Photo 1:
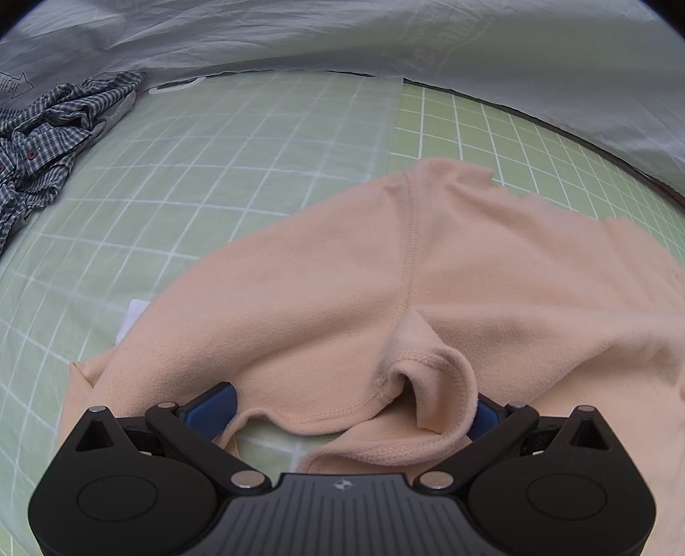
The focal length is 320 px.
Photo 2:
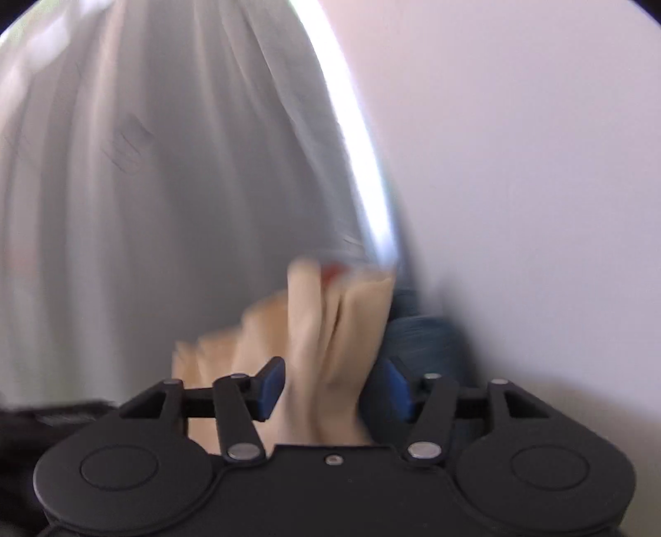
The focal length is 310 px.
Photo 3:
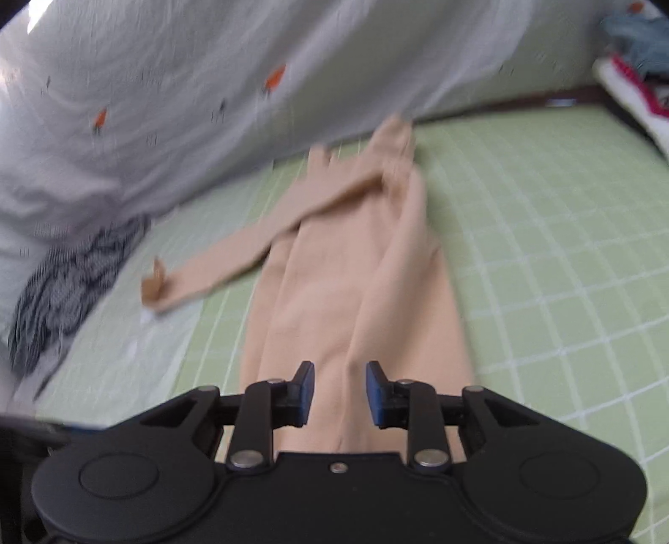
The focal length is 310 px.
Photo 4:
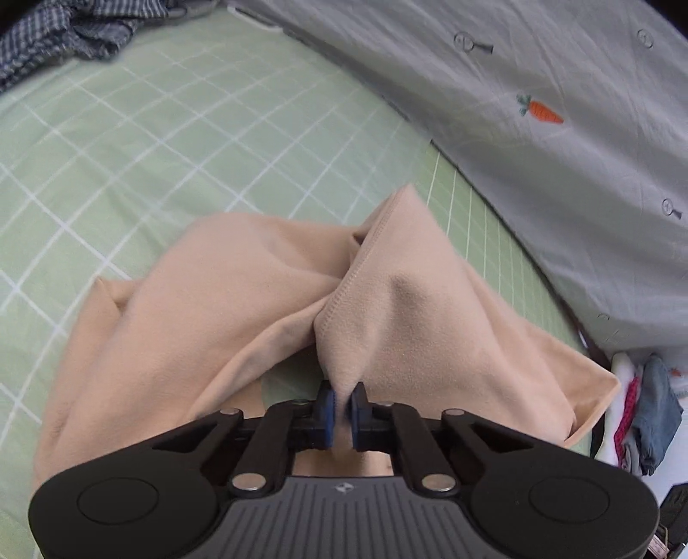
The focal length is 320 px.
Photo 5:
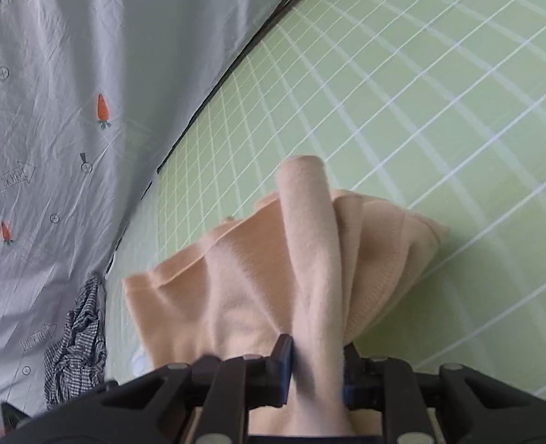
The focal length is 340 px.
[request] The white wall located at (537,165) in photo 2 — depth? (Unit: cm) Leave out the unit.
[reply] 7.8
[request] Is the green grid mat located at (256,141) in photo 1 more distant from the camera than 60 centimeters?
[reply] No
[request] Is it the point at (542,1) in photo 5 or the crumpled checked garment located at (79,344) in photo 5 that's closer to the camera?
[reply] point at (542,1) in photo 5
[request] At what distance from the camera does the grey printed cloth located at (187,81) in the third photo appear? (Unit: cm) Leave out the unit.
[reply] 51.6
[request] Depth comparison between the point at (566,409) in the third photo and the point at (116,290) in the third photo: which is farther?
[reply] point at (116,290) in the third photo
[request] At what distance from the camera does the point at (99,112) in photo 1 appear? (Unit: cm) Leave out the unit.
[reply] 26.0
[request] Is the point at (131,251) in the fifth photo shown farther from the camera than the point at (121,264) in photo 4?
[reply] Yes
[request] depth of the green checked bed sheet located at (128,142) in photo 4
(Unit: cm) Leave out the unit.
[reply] 16.4
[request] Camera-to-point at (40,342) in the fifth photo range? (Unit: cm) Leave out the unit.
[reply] 82.1
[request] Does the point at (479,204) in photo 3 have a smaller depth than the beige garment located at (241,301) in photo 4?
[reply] No
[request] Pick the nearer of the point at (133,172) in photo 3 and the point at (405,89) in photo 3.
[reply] point at (405,89) in photo 3
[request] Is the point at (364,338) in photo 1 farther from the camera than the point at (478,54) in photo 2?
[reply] Yes
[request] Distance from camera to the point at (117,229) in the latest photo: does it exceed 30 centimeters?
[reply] Yes
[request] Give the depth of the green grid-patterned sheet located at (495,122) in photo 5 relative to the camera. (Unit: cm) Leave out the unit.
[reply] 17.7
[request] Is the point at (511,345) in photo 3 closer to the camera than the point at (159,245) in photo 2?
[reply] Yes
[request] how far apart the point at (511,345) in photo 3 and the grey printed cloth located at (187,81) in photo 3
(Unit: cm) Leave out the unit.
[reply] 70.2
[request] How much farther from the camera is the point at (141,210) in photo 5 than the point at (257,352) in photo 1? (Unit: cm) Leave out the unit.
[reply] 58.7
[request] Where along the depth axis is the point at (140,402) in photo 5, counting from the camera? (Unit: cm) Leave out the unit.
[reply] 7.3
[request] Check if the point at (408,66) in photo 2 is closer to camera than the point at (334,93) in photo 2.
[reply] Yes
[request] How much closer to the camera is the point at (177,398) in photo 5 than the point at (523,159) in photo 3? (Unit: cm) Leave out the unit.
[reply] 27.4
